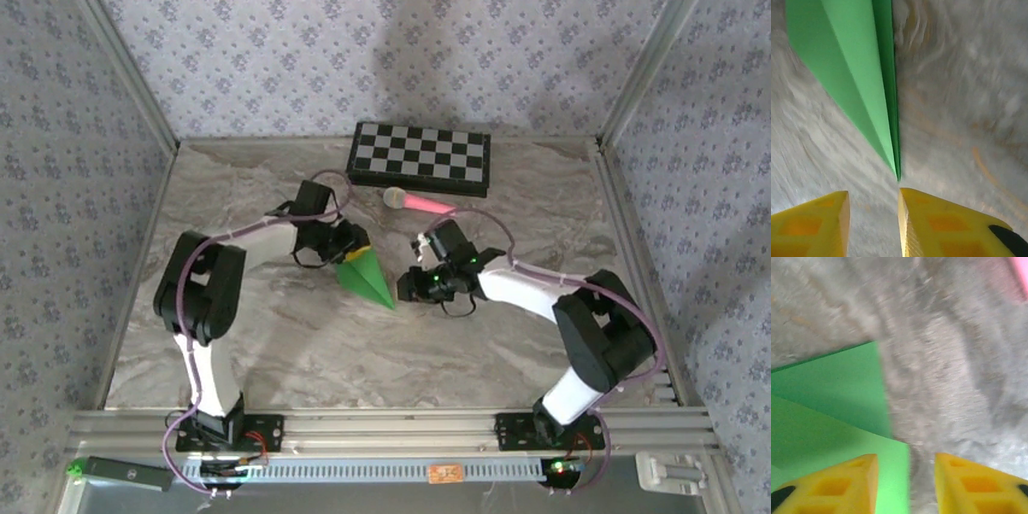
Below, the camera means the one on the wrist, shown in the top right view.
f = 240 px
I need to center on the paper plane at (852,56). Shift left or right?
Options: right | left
left
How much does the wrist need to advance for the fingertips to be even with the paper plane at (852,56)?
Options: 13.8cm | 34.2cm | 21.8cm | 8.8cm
8.8cm
